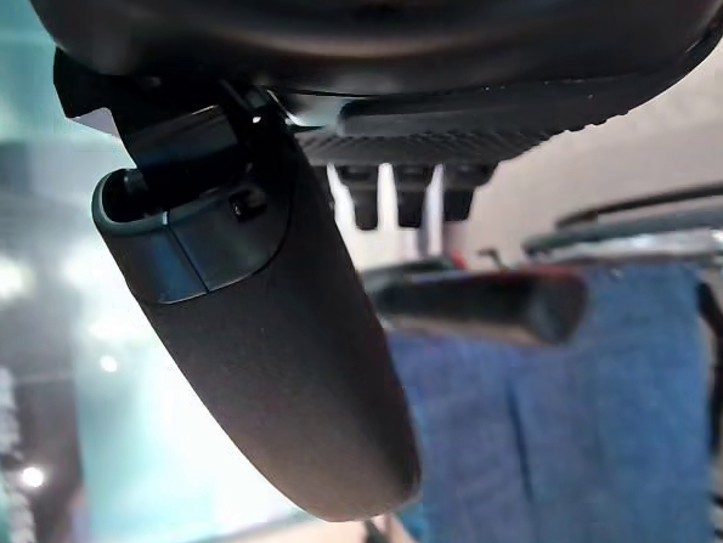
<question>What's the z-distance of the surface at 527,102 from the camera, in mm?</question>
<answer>70 millimetres.</answer>
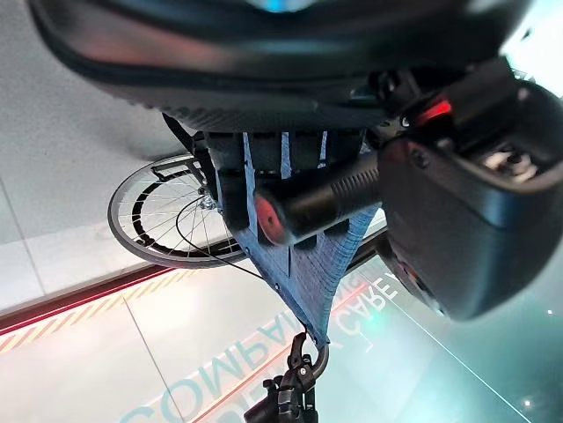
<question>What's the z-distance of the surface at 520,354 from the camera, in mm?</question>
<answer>1298 millimetres.</answer>
